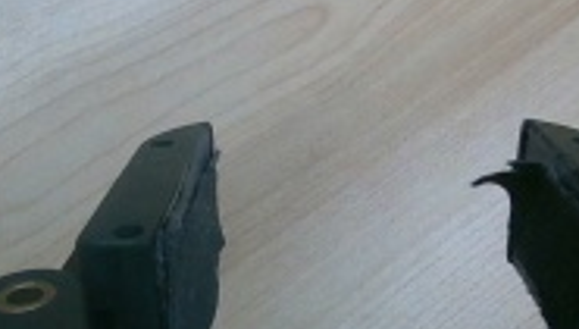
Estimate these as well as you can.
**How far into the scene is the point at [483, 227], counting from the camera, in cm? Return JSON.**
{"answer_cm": 19}

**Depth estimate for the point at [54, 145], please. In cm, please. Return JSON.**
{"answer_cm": 17}

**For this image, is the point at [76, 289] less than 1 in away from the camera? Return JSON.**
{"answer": false}

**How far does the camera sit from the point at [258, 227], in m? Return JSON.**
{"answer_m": 0.18}

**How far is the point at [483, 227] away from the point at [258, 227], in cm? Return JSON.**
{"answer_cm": 7}

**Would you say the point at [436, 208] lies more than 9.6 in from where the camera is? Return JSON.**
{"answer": false}

